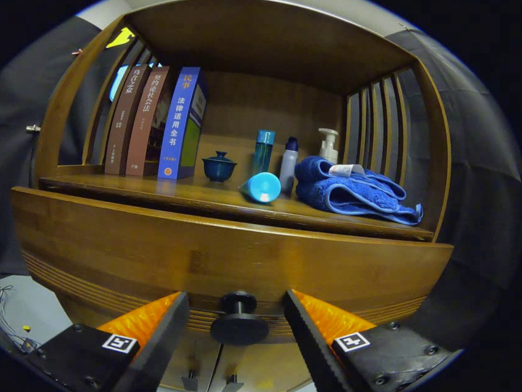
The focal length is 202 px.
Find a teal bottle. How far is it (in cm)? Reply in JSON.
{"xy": [263, 150], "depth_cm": 39.7}
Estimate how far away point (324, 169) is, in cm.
24.8
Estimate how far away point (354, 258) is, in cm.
13.8
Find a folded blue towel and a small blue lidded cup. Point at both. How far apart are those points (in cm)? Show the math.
Folded blue towel: at (356, 194), depth ≈ 20.9 cm
Small blue lidded cup: at (219, 167), depth ≈ 39.5 cm
Difference in the image plane ≈ 19.6 cm
Depth difference = 39.5 - 20.9 = 18.6 cm
Straight-line distance = √(difference in the image plane² + depth difference²) = √(19.6² + 18.6²) = 27.0 cm
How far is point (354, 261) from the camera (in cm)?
13.9
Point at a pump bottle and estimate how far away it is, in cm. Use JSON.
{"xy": [328, 145], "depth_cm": 40.0}
